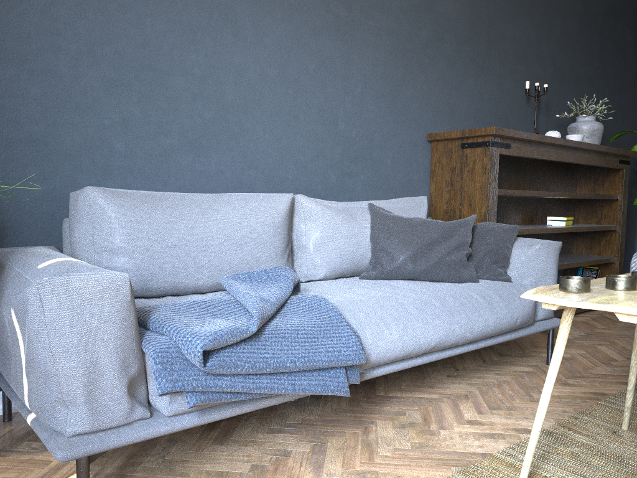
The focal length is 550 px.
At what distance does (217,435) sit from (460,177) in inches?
80.4

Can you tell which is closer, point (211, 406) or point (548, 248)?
point (211, 406)

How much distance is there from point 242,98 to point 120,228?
95 centimetres

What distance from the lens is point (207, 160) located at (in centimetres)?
238

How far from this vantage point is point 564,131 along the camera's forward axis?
14.3 ft

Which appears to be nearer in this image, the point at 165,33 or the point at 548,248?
the point at 165,33

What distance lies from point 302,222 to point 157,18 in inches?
39.3

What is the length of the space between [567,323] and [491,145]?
1.78 m

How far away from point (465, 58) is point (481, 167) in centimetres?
87

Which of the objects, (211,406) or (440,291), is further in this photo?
(440,291)

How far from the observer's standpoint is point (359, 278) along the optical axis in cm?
242

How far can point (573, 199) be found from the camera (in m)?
4.43

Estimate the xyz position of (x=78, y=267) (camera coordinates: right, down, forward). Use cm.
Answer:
(-58, 5, 132)

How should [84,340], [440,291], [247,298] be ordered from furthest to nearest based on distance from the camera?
[440,291] → [247,298] → [84,340]

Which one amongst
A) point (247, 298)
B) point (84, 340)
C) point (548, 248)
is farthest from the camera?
point (548, 248)

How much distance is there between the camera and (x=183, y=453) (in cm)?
165

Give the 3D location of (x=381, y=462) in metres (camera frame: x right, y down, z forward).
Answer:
(0.18, 0.63, 1.61)

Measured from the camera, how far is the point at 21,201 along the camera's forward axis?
76.1 inches

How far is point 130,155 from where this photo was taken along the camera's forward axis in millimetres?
2165

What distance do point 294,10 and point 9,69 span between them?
1.30 m

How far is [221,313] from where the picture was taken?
1.58 meters

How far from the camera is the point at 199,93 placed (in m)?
2.33

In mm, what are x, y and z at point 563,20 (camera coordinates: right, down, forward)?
(1874, -1737, 4212)
